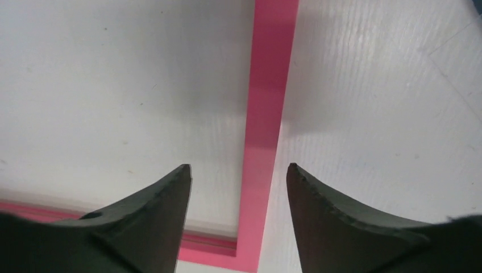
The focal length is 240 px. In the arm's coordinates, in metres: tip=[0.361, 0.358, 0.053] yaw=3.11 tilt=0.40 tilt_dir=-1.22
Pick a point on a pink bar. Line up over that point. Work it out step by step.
Pink bar: at (267, 114)
Where the gripper would land: (243, 144)
Error right in the image ≈ 0.016 m
Error up in the image ≈ 0.030 m
Image right, in the arm's axes = (cos(yaw), sin(yaw)) = (cos(3.11), sin(3.11)) = (-1.000, 0.032)
Image up, in the arm's axes = (-sin(yaw), cos(yaw)) = (-0.032, -1.000)
Move = error right × image right + error up × image up = 0.016 × (-1.000, 0.032) + 0.030 × (-0.032, -1.000) = (-0.017, -0.029) m
Target = tip + move = (0.361, 0.358) + (-0.017, -0.029) = (0.344, 0.329) m
Length of the move = √((-0.017)² + (-0.029)²) = 0.034 m
Lined up already (within 0.02 m)? 0.034 ≥ 0.02, so no
